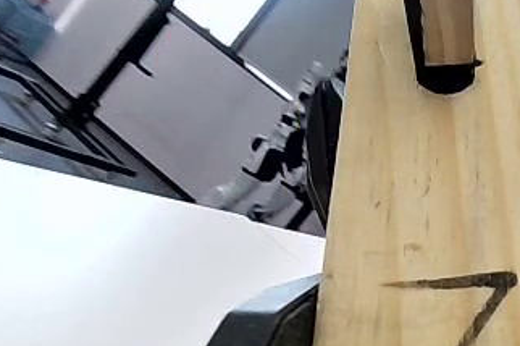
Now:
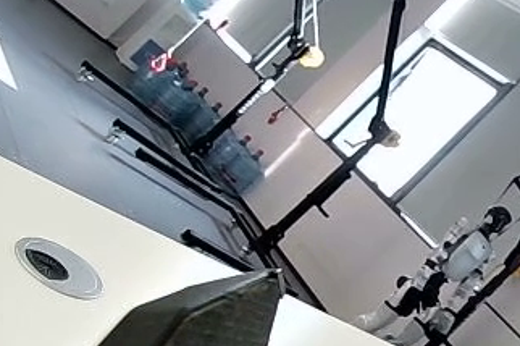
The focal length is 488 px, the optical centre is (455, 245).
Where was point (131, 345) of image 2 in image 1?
on the gripper
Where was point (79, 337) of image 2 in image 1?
out of view
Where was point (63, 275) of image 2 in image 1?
out of view
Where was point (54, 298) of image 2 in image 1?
out of view
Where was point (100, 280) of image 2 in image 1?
out of view
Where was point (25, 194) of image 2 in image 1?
out of view
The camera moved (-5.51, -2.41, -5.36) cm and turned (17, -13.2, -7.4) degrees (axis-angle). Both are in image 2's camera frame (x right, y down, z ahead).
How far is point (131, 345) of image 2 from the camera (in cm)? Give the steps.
In image 1: it moves with the camera, so can't triangulate
Depth ≈ 6.3 cm
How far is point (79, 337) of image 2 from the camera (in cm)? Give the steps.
In image 1: out of view, so can't triangulate
Depth ≈ 30.8 cm
